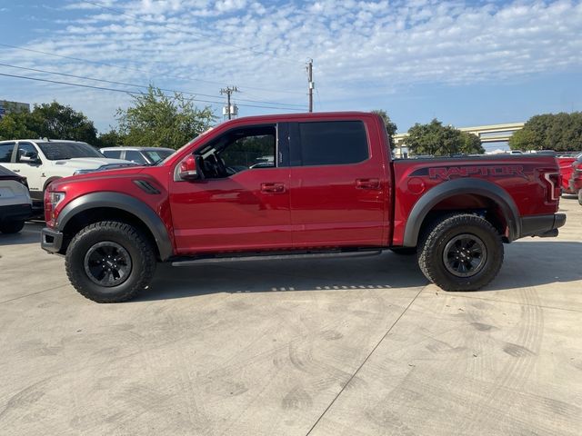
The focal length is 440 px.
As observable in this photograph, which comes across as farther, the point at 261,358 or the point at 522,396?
the point at 261,358

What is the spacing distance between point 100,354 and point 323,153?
2849mm

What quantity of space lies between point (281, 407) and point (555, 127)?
258ft

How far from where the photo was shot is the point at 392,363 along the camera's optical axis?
3.29 m

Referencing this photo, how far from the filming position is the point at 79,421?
105 inches

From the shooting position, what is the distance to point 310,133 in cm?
477

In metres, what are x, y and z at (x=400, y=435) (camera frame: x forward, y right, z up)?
(2.48, 0.61, -1.22)

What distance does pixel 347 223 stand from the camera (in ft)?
15.5

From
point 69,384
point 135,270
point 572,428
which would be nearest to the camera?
point 572,428

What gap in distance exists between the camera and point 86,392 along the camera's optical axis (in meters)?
2.99

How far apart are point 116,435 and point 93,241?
2.53m

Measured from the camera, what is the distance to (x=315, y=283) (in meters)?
5.23

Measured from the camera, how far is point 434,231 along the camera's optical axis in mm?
4766

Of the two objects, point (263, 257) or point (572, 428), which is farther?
point (263, 257)

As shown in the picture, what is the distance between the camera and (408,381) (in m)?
3.04

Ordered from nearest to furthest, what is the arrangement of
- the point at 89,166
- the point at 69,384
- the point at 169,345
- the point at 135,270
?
the point at 69,384 < the point at 169,345 < the point at 135,270 < the point at 89,166

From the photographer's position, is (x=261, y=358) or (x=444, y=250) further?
(x=444, y=250)

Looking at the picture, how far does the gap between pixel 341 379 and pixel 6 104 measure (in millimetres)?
41200

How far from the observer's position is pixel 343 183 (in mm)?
4633

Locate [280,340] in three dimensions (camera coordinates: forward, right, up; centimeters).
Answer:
(372, -9, -103)

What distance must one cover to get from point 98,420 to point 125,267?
2.23 meters

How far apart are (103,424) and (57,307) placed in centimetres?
245

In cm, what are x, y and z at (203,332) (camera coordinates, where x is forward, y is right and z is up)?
(393, -78, -102)
